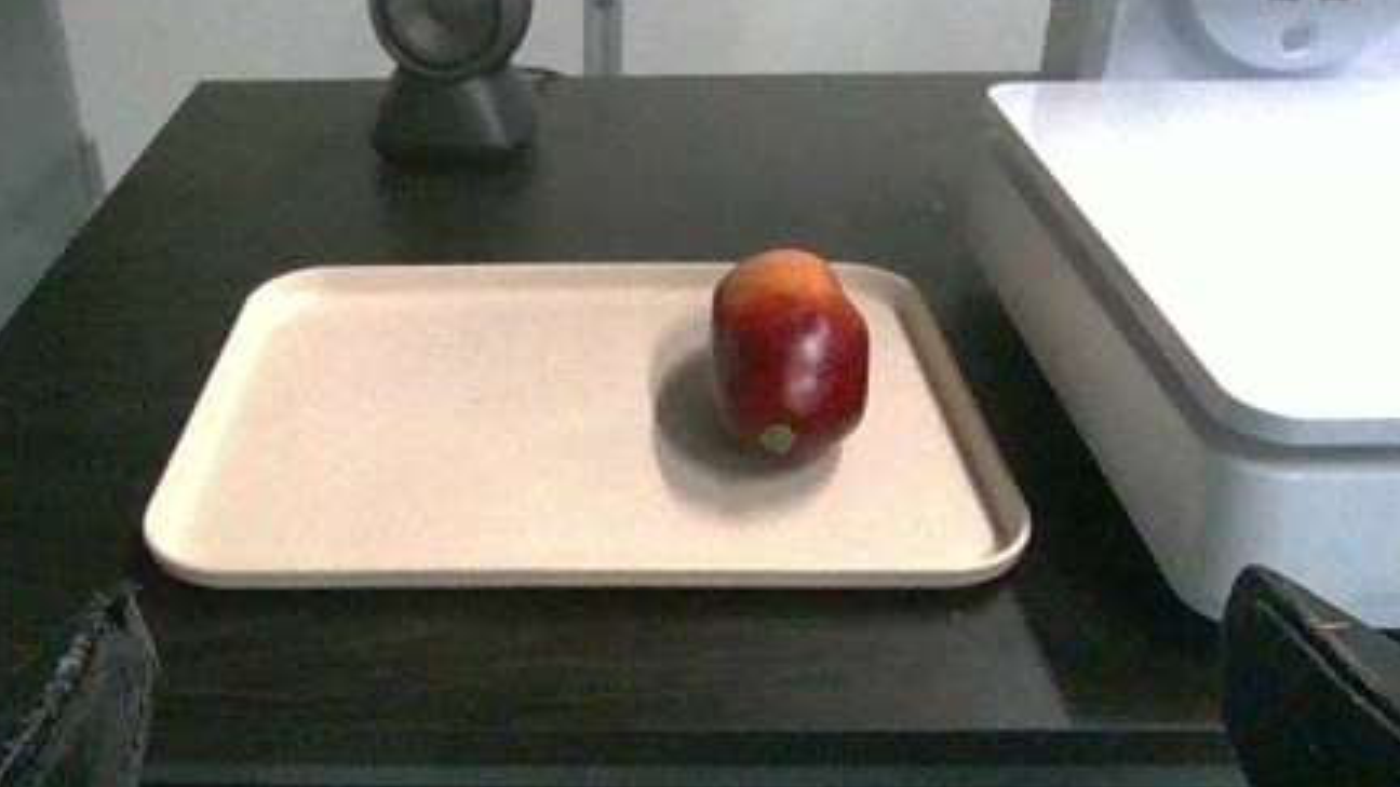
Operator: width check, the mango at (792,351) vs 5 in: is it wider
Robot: No.
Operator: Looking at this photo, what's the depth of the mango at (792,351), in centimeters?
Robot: Around 46.1 cm.
